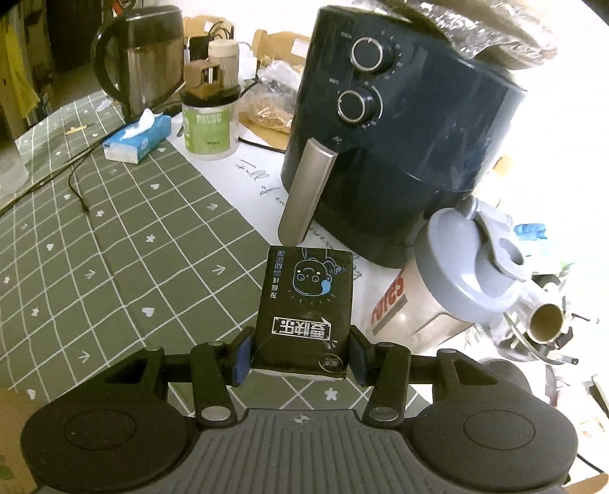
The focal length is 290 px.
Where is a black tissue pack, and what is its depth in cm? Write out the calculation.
Pixel: (303, 323)
Endpoints: (259, 307), (350, 315)
Size in pixels = sqrt((350 - 259)^2 + (315 - 307)^2) = 91 px
Real size ≈ 4.6 cm
Depth = focal length * real size / size in pixels = 290 * 4.6 / 91 = 14.7 cm
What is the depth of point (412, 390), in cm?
27.2
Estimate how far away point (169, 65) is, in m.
0.415
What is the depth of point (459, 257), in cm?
15.6
